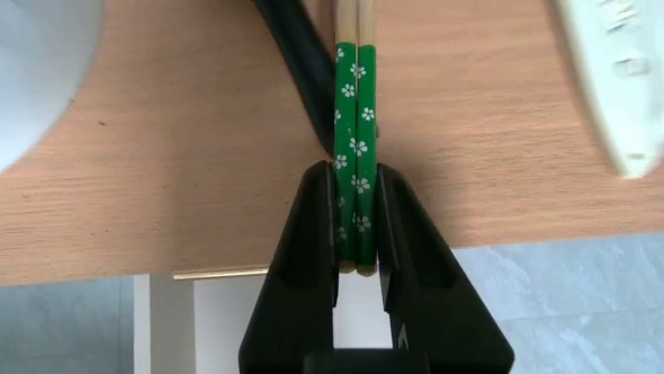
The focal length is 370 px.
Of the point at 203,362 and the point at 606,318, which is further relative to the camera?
the point at 606,318

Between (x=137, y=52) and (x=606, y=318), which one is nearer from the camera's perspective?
(x=137, y=52)

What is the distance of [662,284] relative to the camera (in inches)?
37.02

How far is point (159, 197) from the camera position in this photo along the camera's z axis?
6.11 inches

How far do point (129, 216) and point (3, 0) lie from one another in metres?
0.083

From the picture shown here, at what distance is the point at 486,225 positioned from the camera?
0.159m

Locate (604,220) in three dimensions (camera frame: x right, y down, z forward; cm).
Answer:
(11.7, 1.4, 16.0)

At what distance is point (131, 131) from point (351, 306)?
46.2 cm

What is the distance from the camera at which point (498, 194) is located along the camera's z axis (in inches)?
6.33

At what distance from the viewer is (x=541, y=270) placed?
92.8cm

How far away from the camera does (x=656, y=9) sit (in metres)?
0.153

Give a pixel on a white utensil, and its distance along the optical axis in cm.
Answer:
[613,74], 15.5 cm

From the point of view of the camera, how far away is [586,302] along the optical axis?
928 millimetres

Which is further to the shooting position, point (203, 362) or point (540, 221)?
point (203, 362)

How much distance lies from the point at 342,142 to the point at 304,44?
0.047 metres

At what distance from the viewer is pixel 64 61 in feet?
0.454

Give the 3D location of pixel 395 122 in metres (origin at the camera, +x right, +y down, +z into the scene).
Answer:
(0.028, -0.029, 0.165)
